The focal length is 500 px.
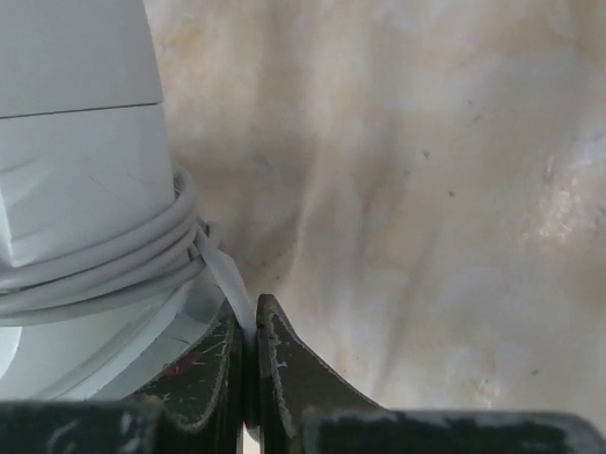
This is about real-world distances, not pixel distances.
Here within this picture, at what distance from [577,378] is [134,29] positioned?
146 millimetres

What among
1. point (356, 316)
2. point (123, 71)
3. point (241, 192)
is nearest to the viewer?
point (123, 71)

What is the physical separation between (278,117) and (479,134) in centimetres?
7.9

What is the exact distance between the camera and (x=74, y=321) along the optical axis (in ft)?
0.41

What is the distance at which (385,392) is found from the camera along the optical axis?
177 mm

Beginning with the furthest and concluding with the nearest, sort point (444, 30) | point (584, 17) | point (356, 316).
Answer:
point (356, 316) > point (444, 30) > point (584, 17)

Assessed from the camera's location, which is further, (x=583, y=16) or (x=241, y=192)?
(x=241, y=192)

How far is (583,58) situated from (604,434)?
0.328 ft

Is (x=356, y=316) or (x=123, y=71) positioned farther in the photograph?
(x=356, y=316)

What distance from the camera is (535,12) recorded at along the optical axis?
142mm

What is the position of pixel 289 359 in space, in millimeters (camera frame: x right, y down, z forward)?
(-3, 25, 93)

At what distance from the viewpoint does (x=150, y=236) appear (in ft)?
0.40

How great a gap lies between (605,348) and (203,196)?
0.533 ft

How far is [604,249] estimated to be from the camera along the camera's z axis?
0.445 feet

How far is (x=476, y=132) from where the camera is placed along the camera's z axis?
6.03 inches

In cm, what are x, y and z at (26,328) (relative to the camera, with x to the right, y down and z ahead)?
(-7.1, 2.6, 12.2)

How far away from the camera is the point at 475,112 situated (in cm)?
15.3

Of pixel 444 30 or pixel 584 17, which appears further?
pixel 444 30

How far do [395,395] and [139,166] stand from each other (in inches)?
4.57

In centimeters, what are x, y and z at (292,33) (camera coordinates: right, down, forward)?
(-0.4, -7.4, 19.2)

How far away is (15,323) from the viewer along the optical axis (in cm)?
11.3

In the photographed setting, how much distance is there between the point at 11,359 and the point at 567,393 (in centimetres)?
15.0

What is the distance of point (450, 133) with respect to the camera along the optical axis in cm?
15.8
